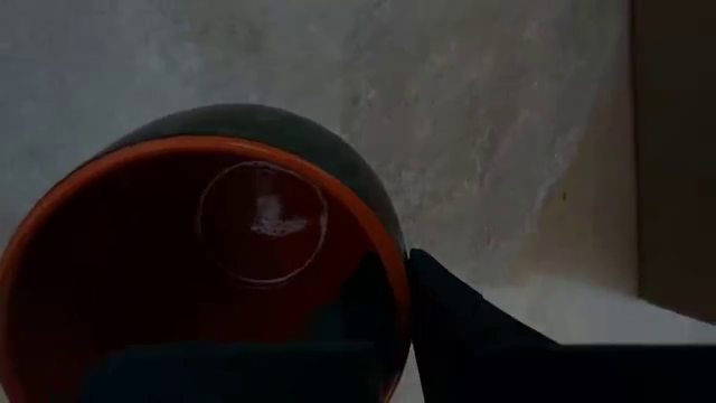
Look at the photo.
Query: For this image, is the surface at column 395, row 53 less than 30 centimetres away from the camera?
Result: Yes
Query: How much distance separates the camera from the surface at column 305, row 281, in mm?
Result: 143 millimetres
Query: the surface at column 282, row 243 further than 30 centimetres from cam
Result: No
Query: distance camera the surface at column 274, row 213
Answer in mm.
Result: 142 millimetres
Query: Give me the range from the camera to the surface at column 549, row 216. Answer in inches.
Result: 9.1 inches
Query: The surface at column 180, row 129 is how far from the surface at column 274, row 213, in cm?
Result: 7.0 centimetres
